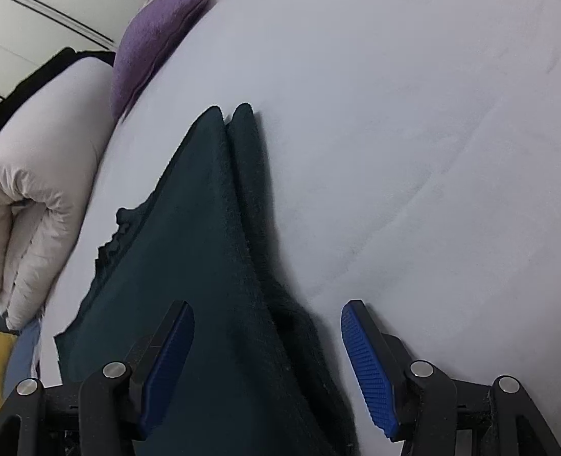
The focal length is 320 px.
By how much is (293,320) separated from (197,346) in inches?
2.75

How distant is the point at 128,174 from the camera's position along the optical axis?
0.415 meters

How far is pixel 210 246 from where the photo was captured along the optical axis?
0.631 ft

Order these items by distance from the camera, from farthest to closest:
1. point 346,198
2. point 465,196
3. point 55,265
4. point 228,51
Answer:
point 55,265 → point 228,51 → point 346,198 → point 465,196

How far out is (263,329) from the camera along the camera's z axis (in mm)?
135

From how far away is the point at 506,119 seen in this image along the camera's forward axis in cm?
9.7

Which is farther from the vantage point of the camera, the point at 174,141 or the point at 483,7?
the point at 174,141

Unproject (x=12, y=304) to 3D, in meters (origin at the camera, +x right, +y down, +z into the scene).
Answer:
(-0.843, 0.237, 0.712)

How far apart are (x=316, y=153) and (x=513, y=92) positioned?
4.23 inches

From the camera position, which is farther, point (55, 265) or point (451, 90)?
point (55, 265)

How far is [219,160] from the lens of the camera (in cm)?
20.7

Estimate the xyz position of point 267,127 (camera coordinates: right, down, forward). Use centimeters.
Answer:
(-0.8, -6.9, 21.0)

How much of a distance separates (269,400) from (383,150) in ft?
0.411

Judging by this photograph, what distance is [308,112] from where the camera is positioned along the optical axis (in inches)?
7.28

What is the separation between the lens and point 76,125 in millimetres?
622

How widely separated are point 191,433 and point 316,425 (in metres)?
0.091

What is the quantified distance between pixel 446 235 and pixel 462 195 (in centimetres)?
1.7

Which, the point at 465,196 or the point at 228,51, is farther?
the point at 228,51

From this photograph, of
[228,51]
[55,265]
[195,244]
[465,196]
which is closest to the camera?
[465,196]

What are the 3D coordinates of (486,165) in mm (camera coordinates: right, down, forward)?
(77, -24, 99)

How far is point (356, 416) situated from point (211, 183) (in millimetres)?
167

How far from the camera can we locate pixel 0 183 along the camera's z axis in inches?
17.30

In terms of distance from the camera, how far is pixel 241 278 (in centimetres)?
15.6
